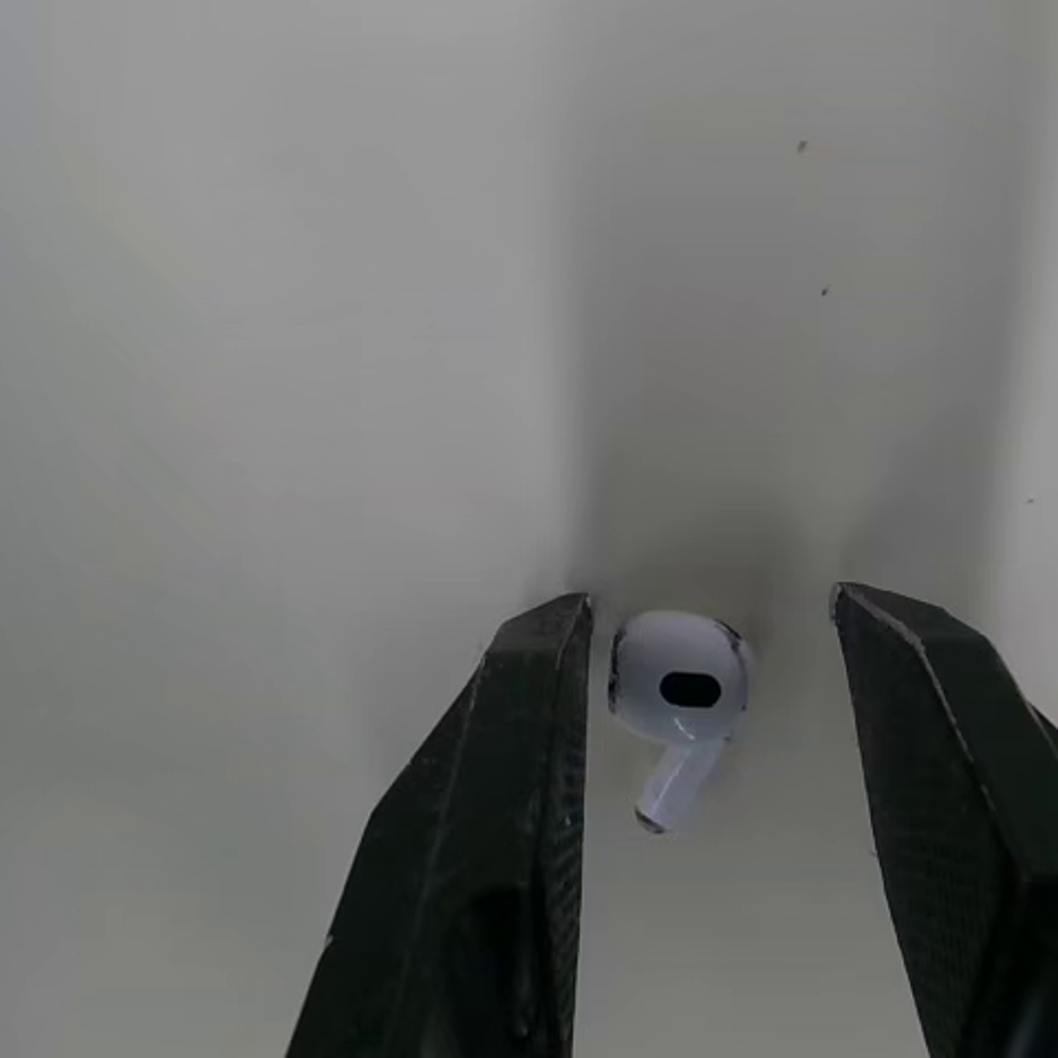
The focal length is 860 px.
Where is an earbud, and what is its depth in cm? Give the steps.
Position in the image: (679, 666)
Opposite edges: (654, 832), (689, 614)
Size in pixels = sqrt((689 - 654)^2 + (832 - 614)^2) = 221 px
True size: about 2.8 cm
Depth = focal length * true size / size in pixels = 860 * 2.8 / 221 = 10.9 cm
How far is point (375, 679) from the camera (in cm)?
10.9
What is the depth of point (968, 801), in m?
0.07
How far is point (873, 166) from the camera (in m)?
0.09
